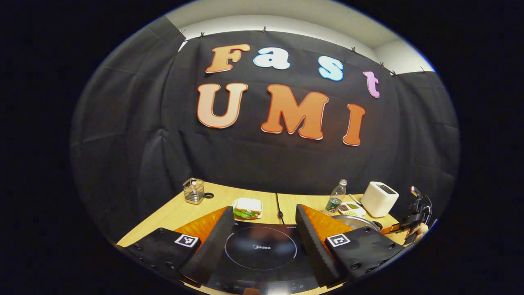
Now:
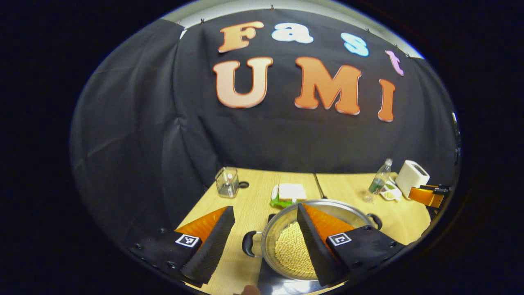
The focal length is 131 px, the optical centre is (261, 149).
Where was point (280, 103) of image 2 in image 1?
[250, 126]
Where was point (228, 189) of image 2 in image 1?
[194, 196]
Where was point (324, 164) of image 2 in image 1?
[285, 184]
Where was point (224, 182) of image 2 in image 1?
[191, 190]
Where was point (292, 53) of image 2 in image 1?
[267, 79]
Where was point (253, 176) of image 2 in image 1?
[219, 190]
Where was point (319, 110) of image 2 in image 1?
[283, 135]
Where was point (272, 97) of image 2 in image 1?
[243, 120]
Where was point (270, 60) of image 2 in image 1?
[245, 86]
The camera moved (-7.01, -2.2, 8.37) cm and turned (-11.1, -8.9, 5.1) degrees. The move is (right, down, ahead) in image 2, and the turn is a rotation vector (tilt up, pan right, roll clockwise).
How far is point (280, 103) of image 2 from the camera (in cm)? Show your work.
Same point in image 1: (250, 126)
Lens distortion: too large to triangulate
Depth ≈ 57.8 cm
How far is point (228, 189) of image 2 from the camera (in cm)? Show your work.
Same point in image 1: (194, 196)
Lens distortion: too large to triangulate
Depth ≈ 47.6 cm
